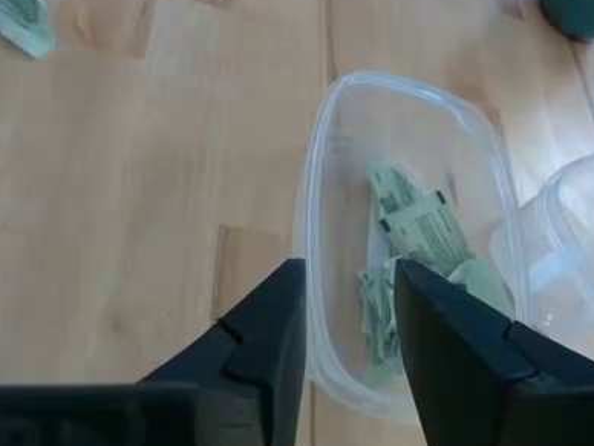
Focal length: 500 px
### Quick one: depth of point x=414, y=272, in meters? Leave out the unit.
0.100

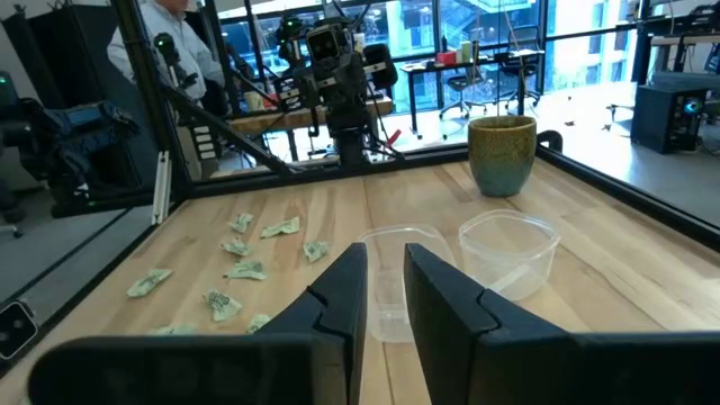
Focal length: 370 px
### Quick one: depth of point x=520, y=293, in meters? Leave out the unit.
0.350

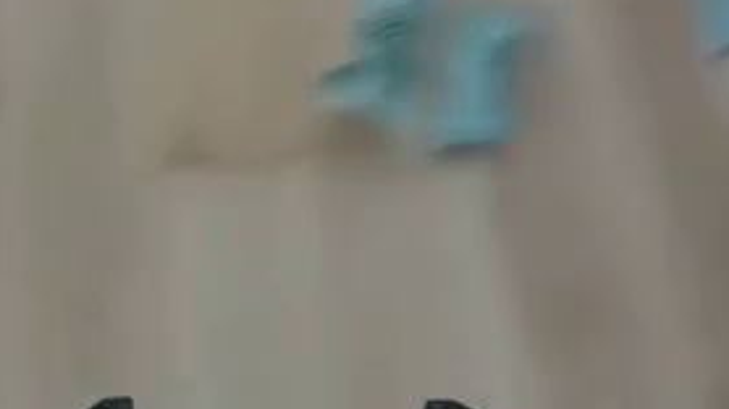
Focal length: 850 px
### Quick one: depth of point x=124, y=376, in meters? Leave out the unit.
0.207

